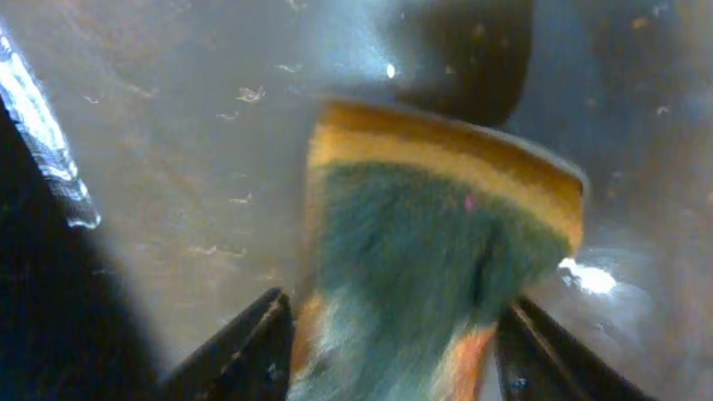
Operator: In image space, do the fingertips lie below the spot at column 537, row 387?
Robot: no
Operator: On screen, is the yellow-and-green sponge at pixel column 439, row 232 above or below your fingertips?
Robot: above
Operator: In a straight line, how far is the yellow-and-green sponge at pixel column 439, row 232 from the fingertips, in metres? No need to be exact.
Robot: 0.02
